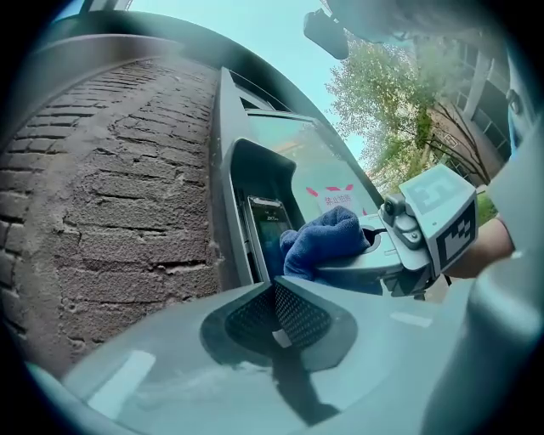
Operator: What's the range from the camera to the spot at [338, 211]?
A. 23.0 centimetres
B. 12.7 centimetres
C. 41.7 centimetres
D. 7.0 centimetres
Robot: B
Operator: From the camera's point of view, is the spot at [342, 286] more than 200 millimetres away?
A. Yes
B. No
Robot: B
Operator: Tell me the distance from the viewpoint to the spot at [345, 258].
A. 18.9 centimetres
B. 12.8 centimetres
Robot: B
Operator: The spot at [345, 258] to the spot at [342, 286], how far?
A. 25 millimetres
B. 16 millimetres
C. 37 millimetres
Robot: C
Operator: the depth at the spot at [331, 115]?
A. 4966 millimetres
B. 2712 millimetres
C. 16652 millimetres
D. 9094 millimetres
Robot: B
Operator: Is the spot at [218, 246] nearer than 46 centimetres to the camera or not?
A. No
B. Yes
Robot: B
